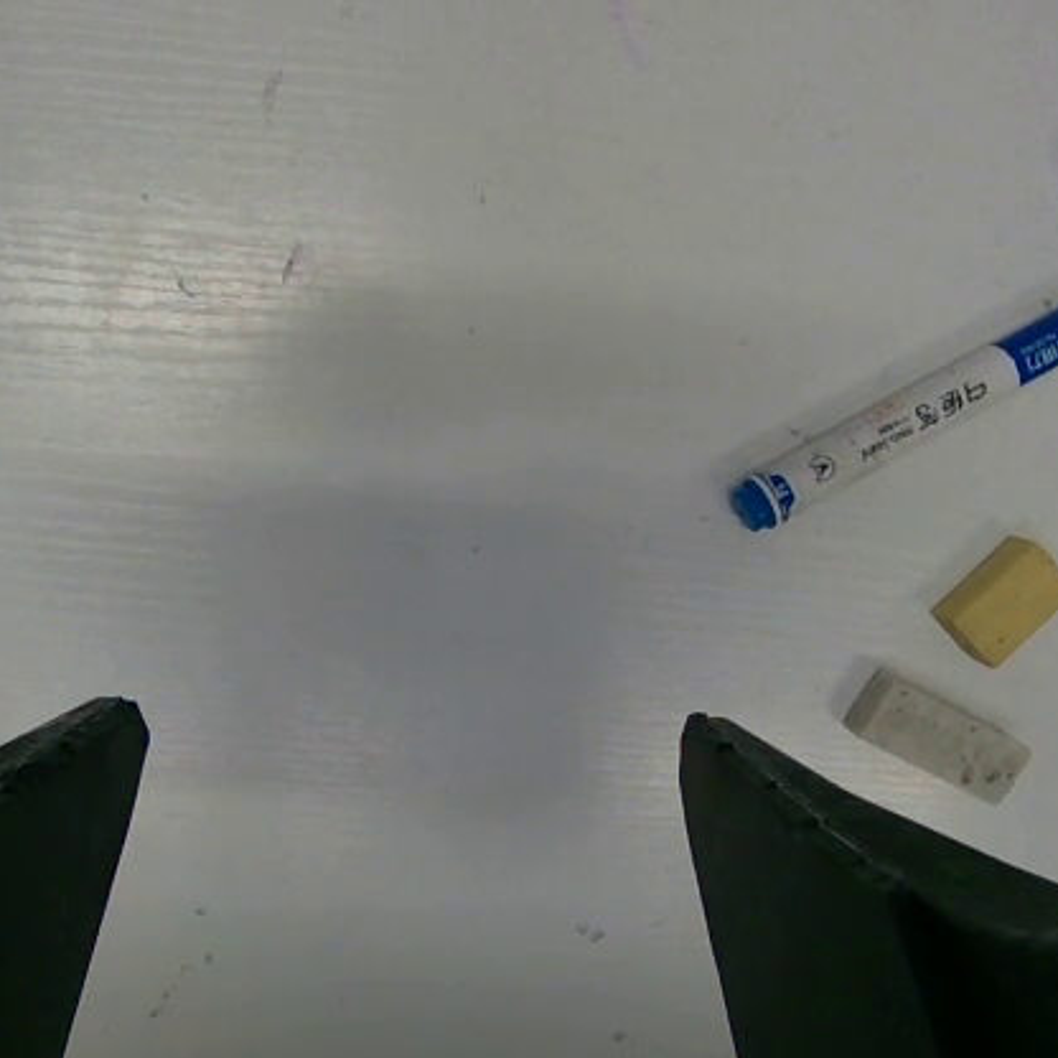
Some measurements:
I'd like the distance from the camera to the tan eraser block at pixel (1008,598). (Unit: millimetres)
Somewhere near 282 mm.
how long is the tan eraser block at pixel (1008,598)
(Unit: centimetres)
Around 3.4 cm, longest side.
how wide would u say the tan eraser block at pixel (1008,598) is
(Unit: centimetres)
My estimate is 2.4 cm.
